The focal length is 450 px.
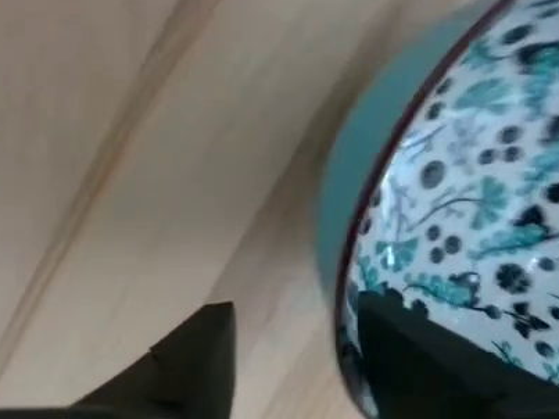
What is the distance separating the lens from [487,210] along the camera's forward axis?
5.74 inches

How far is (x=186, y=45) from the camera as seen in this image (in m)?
0.109

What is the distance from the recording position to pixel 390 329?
0.086 meters

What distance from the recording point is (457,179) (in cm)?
14.2

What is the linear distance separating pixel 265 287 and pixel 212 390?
71 mm

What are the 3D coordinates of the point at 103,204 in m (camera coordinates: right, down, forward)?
(-0.045, -0.001, 0.112)

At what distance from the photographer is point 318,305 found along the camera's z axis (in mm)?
159

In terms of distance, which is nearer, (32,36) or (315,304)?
(32,36)

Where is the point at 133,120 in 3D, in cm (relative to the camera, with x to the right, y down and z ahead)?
(-3.6, -2.2, 10.8)

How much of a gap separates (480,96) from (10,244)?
0.133 m

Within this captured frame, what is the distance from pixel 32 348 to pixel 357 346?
0.281ft

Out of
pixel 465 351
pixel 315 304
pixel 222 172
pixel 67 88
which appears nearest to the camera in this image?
pixel 465 351

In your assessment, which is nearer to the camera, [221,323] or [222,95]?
[221,323]

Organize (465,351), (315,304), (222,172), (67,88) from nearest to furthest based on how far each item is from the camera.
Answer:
1. (465,351)
2. (67,88)
3. (222,172)
4. (315,304)

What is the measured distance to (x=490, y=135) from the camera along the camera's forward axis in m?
0.141

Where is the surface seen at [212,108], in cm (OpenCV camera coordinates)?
(-1.7, -2.6, 11.7)

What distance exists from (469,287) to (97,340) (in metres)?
0.113

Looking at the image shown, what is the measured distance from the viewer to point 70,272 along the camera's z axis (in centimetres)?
11.3

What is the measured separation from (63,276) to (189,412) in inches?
2.75

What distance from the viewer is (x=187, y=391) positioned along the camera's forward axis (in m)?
0.061

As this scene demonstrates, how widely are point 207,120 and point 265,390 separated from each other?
3.99 inches

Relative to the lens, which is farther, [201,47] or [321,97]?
[321,97]

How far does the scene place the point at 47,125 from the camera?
10.0 centimetres
